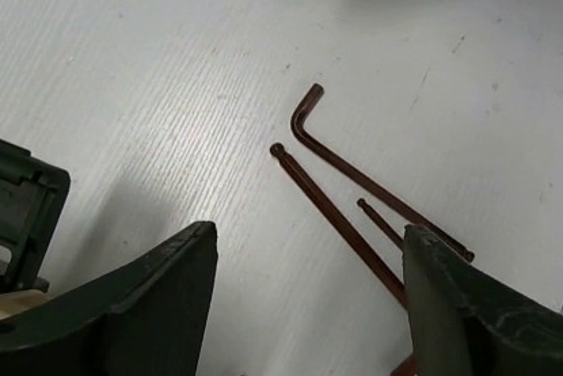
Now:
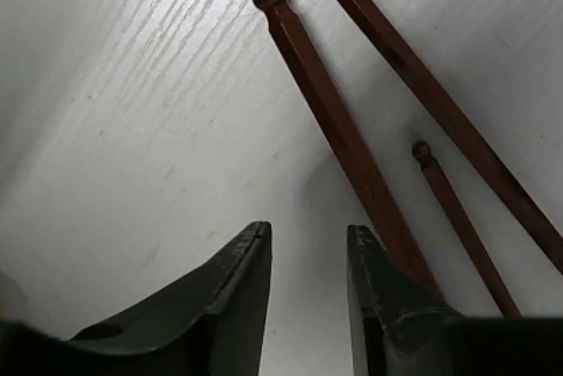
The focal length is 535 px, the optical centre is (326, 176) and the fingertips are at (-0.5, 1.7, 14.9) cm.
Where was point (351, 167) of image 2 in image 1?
[331, 217]
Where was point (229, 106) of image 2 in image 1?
[266, 205]
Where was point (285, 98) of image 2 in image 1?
[291, 195]
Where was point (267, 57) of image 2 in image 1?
[279, 178]
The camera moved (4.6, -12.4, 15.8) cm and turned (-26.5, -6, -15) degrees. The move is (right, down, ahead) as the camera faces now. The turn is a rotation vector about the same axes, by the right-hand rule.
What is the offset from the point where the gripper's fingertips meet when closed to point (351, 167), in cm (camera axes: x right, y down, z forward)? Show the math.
Match in image 1: (331, 217)
Lens distortion: small
Without the rotation = (331, 217) rotated by (26.5, 6, 15) degrees = (413, -31)
Shift in y = -31 - 167 = -198 px
Pixels from centre = -31 - 176 = -207 px
Depth = (focal length * move down - pixels from centre * move ahead) / shift = (535 * (-12.4) - (-207) * 15.8) / (-198) = (-6634 - (-3270.6)) / (-198) = -3363.4 / (-198) = 17.0 cm
Right of the camera = (x - centre x) * depth / focal length = (351 - 326) * 17.0 / 535 = 0.8 cm
Down from the camera = (y - centre y) * depth / focal length = (167 - 176) * 17.0 / 535 = -0.3 cm
From the fingertips = (right, down, depth) - fingertips = (0.8, -0.3, 17.0) - (-0.5, 1.7, 14.9) = (1.3, -2.0, 2.1) cm
Between the fingers? no
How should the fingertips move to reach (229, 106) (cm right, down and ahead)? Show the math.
Match in image 1: (266, 205)
Lens distortion: small
Without the rotation = (266, 205) rotated by (26.5, 6, 15) degrees = (349, -63)
Shift in y = -63 - 106 = -169 px
Pixels from centre = -63 - 176 = -239 px
Depth = (focal length * move down - pixels from centre * move ahead) / shift = (535 * (-12.4) - (-239) * 15.8) / (-169) = (-6634 - (-3776.2)) / (-169) = -2857.8 / (-169) = 16.9 cm
Right of the camera = (x - centre x) * depth / focal length = (229 - 326) * 16.9 / 535 = -3.1 cm
Down from the camera = (y - centre y) * depth / focal length = (106 - 176) * 16.9 / 535 = -2.2 cm
From the fingertips = (right, down, depth) - fingertips = (-3.1, -2.2, 16.9) - (-0.5, 1.7, 14.9) = (-2.6, -3.9, 2.0) cm
Between the fingers? no
